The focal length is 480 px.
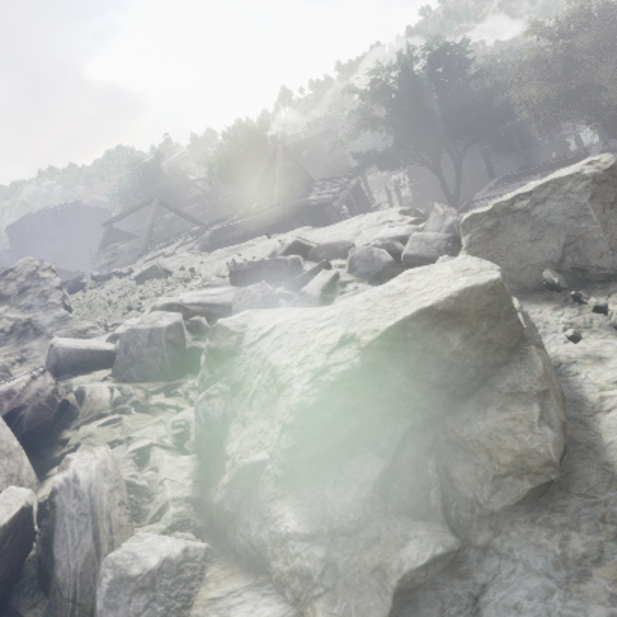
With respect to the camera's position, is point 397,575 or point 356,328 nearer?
point 397,575

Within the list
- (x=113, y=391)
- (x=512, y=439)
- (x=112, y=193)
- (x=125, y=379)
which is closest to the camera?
(x=512, y=439)

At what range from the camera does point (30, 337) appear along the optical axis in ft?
16.5

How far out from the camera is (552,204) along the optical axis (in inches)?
124

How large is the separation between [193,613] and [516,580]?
1.03 meters

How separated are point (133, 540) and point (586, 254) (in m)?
2.76

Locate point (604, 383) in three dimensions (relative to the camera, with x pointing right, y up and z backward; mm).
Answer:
(1220, -293, -2201)

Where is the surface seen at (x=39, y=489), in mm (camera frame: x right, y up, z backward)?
(-1339, -883, -2429)

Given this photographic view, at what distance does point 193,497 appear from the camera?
226 cm

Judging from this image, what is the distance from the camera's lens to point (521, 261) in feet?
10.4

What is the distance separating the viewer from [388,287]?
2.15 m

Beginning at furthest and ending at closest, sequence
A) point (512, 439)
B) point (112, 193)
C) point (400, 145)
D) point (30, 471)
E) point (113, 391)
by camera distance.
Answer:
point (112, 193)
point (400, 145)
point (113, 391)
point (30, 471)
point (512, 439)

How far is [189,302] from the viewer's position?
443cm

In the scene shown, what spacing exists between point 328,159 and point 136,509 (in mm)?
47177

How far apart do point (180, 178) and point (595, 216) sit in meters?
66.0

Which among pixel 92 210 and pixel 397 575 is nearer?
pixel 397 575

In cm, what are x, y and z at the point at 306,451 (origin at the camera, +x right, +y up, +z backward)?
(-2, -51, -188)

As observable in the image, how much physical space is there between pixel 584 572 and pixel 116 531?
1.50m

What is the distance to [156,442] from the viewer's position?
8.46 ft

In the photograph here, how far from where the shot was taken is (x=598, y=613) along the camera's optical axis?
4.41ft

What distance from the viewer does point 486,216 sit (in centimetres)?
337

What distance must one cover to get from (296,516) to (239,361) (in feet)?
3.41

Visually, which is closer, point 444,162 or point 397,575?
point 397,575
